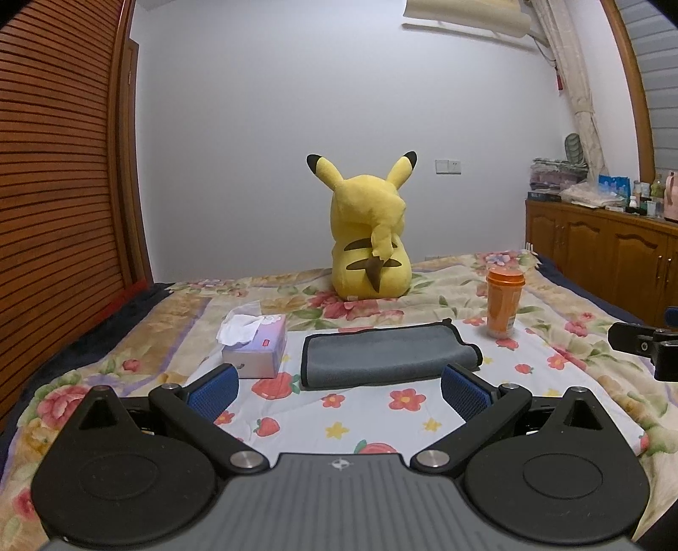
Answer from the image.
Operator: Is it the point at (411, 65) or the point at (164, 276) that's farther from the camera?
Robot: The point at (164, 276)
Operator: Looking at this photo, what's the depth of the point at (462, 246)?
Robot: 6 feet
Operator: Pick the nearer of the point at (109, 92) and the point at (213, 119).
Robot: The point at (109, 92)
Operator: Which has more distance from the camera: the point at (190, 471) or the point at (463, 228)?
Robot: The point at (463, 228)
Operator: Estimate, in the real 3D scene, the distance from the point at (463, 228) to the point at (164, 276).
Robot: 7 feet
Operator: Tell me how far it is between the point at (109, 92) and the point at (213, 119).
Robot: 3 feet
